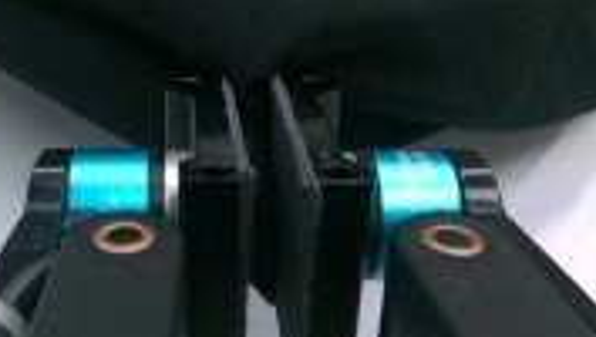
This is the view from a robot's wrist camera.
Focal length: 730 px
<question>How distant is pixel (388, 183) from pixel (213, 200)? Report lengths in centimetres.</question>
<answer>Roughly 2.1 centimetres.</answer>
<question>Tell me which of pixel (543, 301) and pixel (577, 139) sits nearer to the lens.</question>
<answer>Looks like pixel (543, 301).</answer>
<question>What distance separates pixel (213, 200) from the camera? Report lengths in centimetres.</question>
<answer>It's 8.2 centimetres away.</answer>
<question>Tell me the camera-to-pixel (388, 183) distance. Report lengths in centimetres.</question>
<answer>Somewhere near 8.8 centimetres.</answer>
